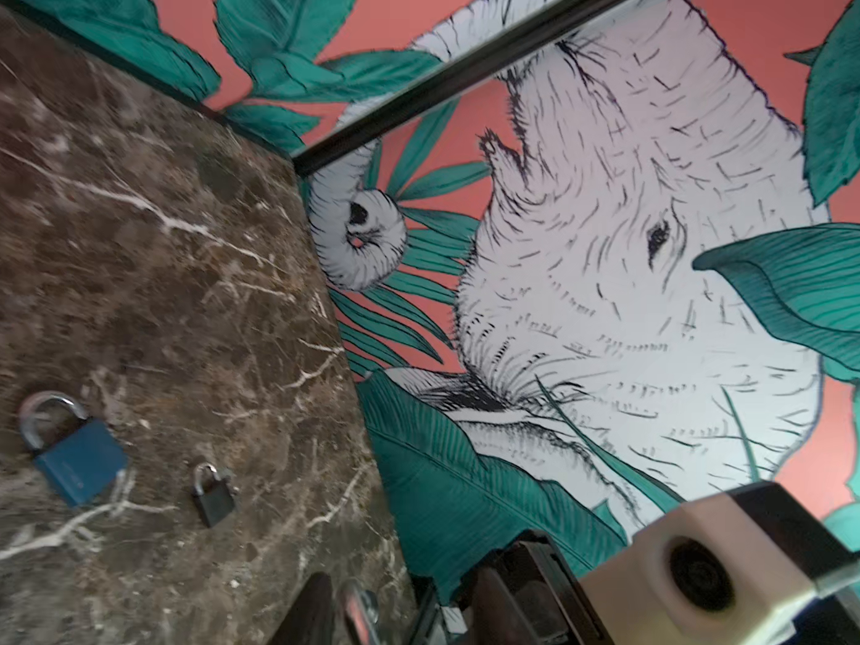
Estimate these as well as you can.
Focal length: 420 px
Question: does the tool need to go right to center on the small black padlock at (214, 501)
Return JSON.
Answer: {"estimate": false}

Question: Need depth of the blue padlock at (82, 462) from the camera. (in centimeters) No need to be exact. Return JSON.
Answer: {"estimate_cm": 28}

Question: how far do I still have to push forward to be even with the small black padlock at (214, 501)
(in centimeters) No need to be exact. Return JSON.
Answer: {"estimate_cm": 22}

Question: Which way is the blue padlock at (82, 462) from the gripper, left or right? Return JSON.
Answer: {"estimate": "left"}

